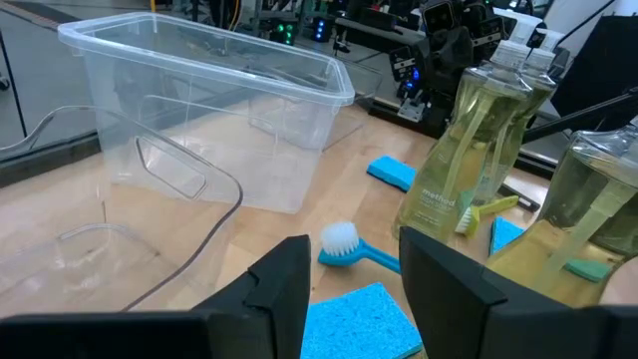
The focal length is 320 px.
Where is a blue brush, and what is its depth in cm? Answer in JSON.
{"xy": [346, 248], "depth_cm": 29.7}
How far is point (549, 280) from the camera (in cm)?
17.4
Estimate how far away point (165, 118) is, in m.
0.306
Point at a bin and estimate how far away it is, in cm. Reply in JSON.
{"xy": [237, 94], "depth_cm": 28.4}
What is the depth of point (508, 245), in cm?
19.1
